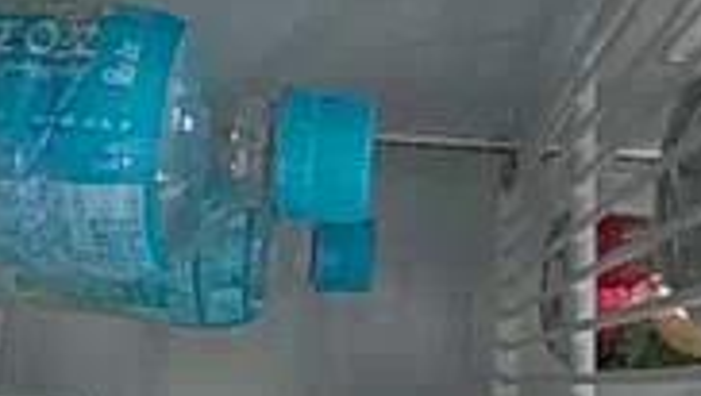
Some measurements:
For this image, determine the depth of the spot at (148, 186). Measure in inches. The camera is 7.2 in from the spot at (148, 186).
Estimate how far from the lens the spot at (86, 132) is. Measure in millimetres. Looks like 176 mm.
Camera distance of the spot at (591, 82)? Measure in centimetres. Around 30.0 cm.
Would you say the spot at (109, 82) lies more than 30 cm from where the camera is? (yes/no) No.
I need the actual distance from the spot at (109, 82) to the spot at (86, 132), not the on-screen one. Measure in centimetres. Around 1.2 cm, point to point.
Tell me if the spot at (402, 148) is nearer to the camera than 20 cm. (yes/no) No.
